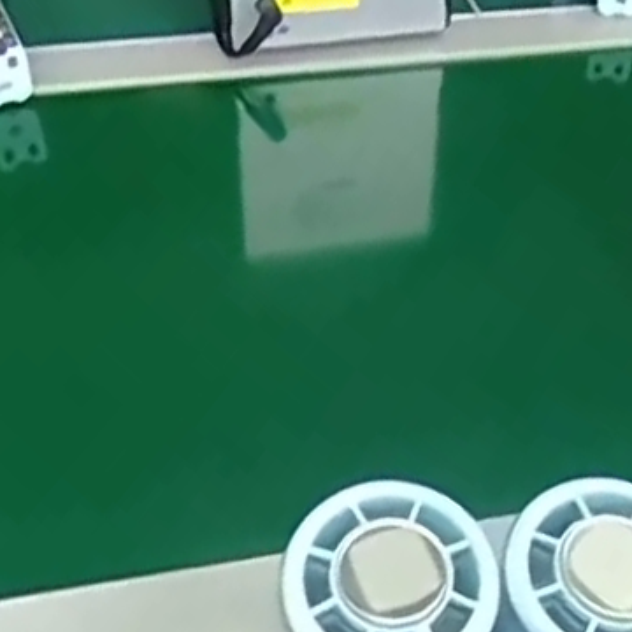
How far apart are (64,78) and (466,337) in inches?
14.75

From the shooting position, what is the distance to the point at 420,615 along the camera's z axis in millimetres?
285

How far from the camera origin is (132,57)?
0.61 m

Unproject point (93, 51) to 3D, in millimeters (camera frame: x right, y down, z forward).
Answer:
(-125, -149, 619)

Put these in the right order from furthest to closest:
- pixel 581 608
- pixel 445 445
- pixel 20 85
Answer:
1. pixel 445 445
2. pixel 20 85
3. pixel 581 608

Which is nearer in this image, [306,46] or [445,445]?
[306,46]

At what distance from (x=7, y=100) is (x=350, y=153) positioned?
192 millimetres

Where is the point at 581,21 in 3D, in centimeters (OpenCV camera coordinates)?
(15.7, -17.4, 62.5)

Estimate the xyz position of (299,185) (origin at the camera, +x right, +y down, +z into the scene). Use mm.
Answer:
(-10, -77, 641)

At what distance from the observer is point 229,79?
599mm

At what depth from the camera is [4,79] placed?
0.55 metres

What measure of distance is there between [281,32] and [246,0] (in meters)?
0.03

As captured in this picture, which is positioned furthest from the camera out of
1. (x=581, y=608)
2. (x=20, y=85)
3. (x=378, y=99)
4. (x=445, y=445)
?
(x=445, y=445)

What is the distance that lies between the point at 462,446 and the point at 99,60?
0.45 metres

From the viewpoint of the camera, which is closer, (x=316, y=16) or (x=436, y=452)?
(x=316, y=16)

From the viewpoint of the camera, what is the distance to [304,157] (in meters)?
0.62

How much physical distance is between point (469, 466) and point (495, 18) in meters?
0.41

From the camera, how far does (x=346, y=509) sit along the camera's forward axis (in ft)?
1.00

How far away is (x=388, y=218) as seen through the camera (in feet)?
2.25

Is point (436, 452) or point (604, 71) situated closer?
point (604, 71)

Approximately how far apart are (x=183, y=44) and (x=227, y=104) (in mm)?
40

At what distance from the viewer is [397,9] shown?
23.09 inches

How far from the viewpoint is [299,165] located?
63.0 cm
